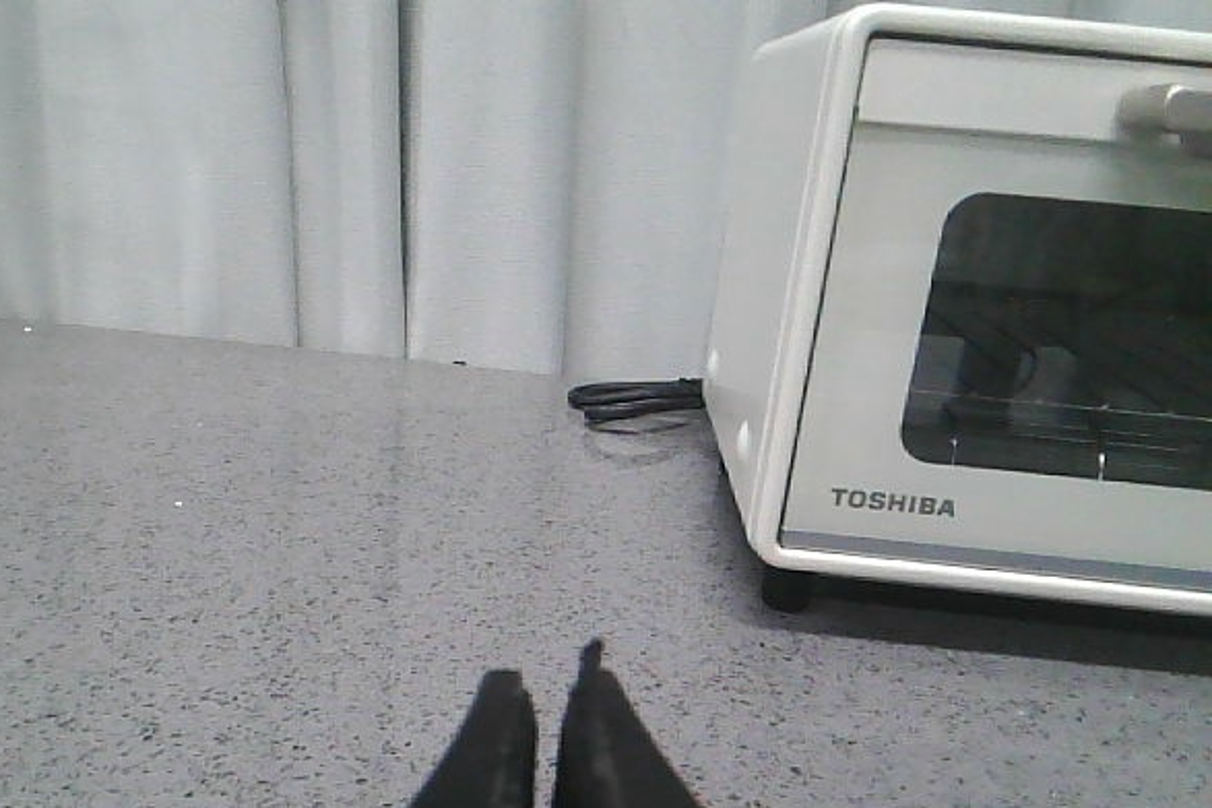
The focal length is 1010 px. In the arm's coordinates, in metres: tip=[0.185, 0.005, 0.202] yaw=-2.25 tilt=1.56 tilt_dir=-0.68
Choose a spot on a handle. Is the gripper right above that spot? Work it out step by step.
Handle: pixel (1171, 108)
Spot straight below the gripper: below the image
Offset right in the image ≈ 0.168 m
Offset up in the image ≈ 0.201 m
Image right, in the arm's axes = (cos(yaw), sin(yaw)) = (cos(-2.25), sin(-2.25)) = (-0.628, -0.778)
Image up, in the arm's axes = (-sin(yaw), cos(yaw)) = (0.778, -0.628)
Move = offset right × image right + offset up × image up = 0.168 × (-0.628, -0.778) + 0.201 × (0.778, -0.628) = (0.051, -0.257) m
Goal = tip + move = (0.185, 0.005) + (0.051, -0.257) = (0.236, -0.252) m
Distance to move = √(0.051² + (-0.257)²) = 0.262 m
Lined up (within 0.02 m)? 0.262 ≥ 0.02, so no
